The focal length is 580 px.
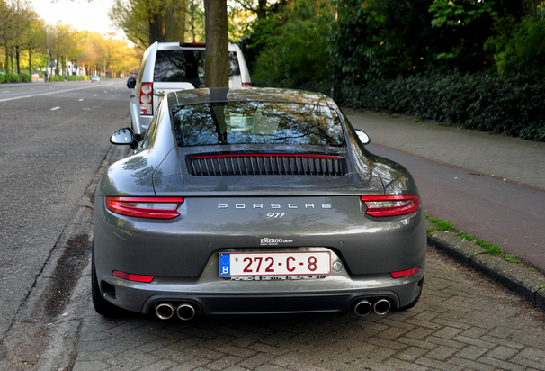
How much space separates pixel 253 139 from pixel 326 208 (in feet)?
2.68

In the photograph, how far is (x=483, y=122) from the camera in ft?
48.7

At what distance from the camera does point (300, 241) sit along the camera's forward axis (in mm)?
2905

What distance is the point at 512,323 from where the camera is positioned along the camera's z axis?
12.1 feet

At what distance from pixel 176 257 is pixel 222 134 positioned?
0.99 meters

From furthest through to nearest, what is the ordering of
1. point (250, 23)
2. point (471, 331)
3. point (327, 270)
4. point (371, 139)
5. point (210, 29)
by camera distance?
1. point (250, 23)
2. point (371, 139)
3. point (210, 29)
4. point (471, 331)
5. point (327, 270)

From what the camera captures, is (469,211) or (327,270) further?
(469,211)

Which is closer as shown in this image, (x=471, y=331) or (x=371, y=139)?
(x=471, y=331)

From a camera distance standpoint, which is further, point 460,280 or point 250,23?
point 250,23

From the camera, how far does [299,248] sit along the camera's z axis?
294cm

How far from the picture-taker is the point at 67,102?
25.9m

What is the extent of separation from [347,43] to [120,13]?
3052 cm

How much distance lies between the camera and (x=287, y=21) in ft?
107

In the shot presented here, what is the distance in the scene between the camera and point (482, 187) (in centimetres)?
808

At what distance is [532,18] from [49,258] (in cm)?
1380

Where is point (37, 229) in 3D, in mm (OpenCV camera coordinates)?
(-2254, 418, 5583)

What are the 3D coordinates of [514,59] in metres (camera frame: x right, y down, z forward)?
(6.10, -3.16, 14.62)

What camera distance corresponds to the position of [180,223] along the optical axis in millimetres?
2889

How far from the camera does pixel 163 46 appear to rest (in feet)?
32.6

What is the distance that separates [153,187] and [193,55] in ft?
26.0

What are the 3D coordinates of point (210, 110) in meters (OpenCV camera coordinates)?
(-0.41, -0.50, 3.89)

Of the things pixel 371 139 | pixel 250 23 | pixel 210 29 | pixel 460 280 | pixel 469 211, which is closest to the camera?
pixel 460 280

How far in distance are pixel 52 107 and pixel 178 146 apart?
66.3 ft
